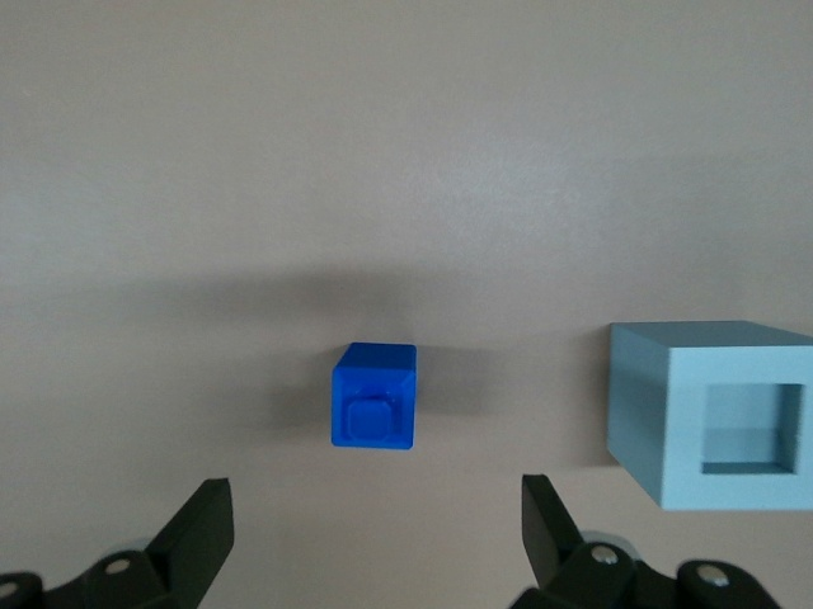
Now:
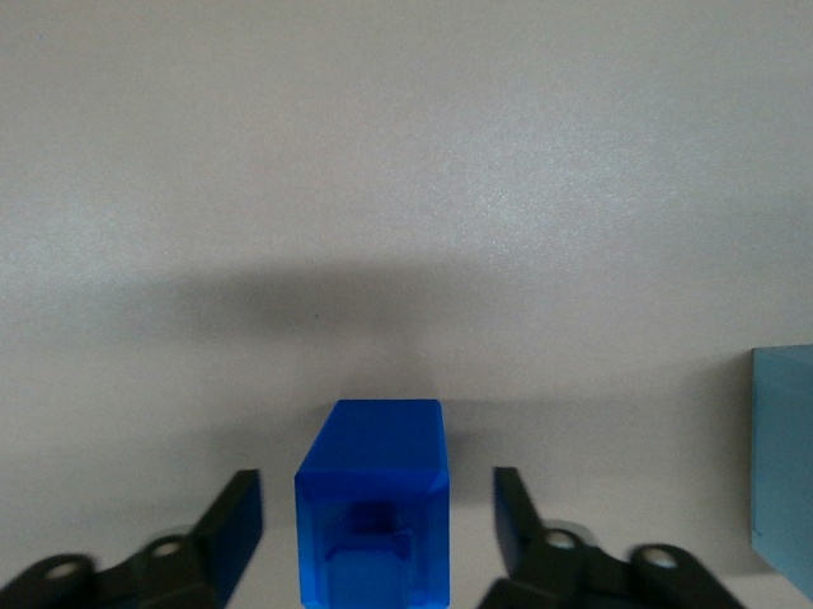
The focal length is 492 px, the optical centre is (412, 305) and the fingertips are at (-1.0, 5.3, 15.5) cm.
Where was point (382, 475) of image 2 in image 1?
[379, 370]
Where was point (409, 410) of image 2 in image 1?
[396, 348]
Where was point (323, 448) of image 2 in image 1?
[347, 359]
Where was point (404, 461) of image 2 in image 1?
[391, 365]
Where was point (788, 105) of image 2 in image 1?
[637, 175]
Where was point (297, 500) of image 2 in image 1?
[333, 380]
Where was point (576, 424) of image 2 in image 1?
[499, 364]
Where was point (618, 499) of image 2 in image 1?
[522, 413]
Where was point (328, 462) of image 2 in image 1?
[351, 365]
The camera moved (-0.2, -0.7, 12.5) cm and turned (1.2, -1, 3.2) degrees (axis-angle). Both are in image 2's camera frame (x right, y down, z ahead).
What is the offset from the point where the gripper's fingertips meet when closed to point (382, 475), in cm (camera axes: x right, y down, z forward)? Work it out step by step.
Match in image 1: (379, 370)
Lens distortion: small
Without the rotation = (379, 370) rotated by (-1.2, 1, -3.2) degrees = (391, 382)
Disparity in y = 382 - 475 = -93 px
Pixels from centre = 382 - 305 = 77 px
Depth = (focal length * move down - pixels from centre * move ahead) / disparity = (492 * (-0.7) - 77 * 12.5) / (-93) = (-344.4 - 962.5) / (-93) = -1306.9 / (-93) = 14.1 cm
Right of the camera = (x - centre x) * depth / focal length = (382 - 412) * 14.1 / 492 = -0.9 cm
Down from the camera = (y - centre y) * depth / focal length = (475 - 305) * 14.1 / 492 = 4.9 cm
From the fingertips = (right, down, depth) - fingertips = (-0.9, 4.9, 14.1) - (-1.0, 5.3, 15.5) = (0.1, -0.4, -1.4) cm
Between the fingers? yes
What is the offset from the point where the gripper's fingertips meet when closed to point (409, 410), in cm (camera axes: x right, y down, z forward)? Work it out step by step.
Match in image 1: (396, 348)
Lens distortion: small
Without the rotation = (396, 348) rotated by (-1.2, 1, -3.2) degrees = (407, 359)
Disparity in y = 359 - 410 = -51 px
Pixels from centre = 359 - 305 = 54 px
Depth = (focal length * move down - pixels from centre * move ahead) / disparity = (492 * (-0.7) - 54 * 12.5) / (-51) = (-344.4 - 675) / (-51) = -1019.4 / (-51) = 20.0 cm
Right of the camera = (x - centre x) * depth / focal length = (409 - 412) * 20.0 / 492 = -0.1 cm
Down from the camera = (y - centre y) * depth / focal length = (410 - 305) * 20.0 / 492 = 4.3 cm
From the fingertips = (right, down, depth) - fingertips = (-0.1, 4.3, 20.0) - (-1.0, 5.3, 15.5) = (0.9, -1.0, 4.5) cm
Between the fingers? no
